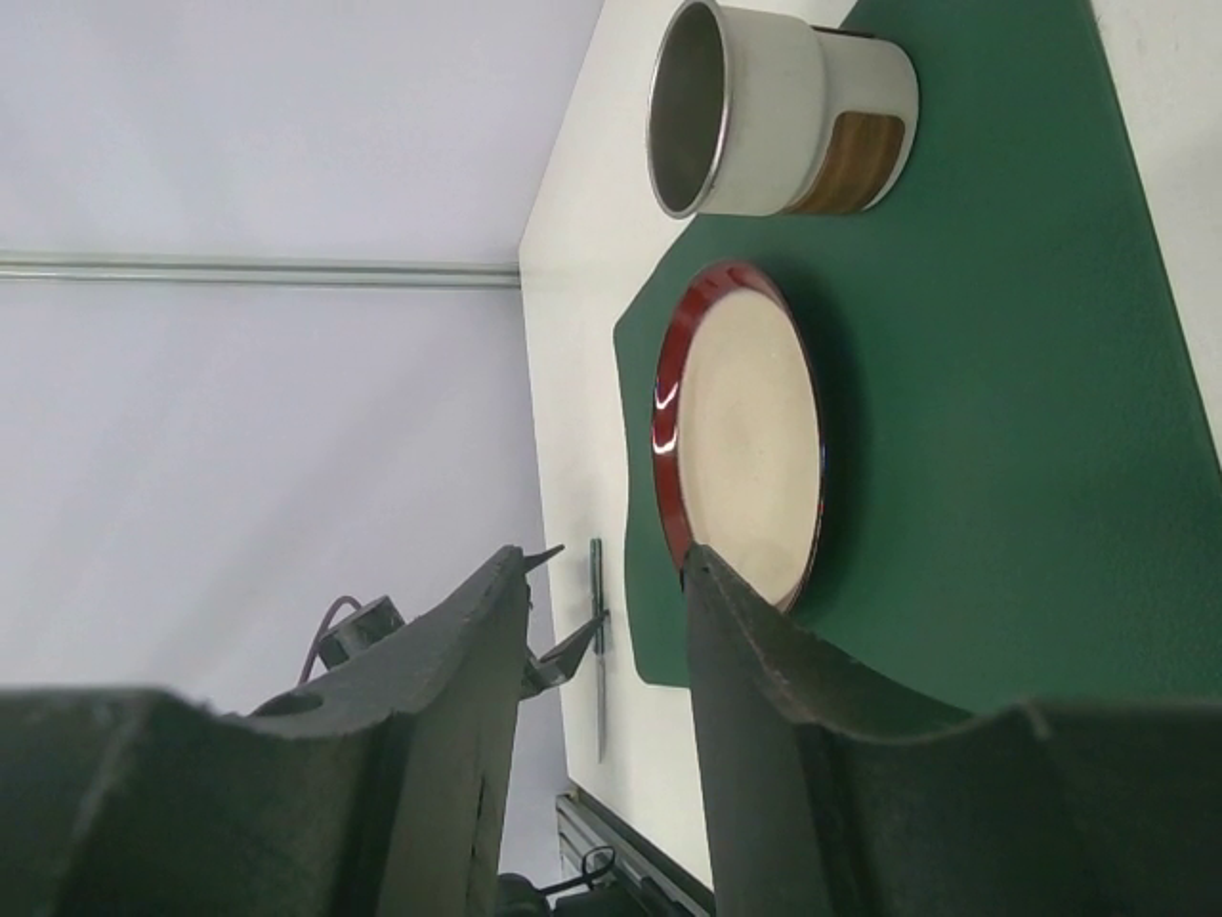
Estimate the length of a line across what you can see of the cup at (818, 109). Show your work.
True span ≈ 10.5 cm
Edge pixels: (650, 109), (919, 109)
Span in the image = 919 - 650 = 269 px
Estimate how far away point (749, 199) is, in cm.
27.6
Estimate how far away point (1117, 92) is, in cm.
20.5
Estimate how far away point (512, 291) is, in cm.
109.3
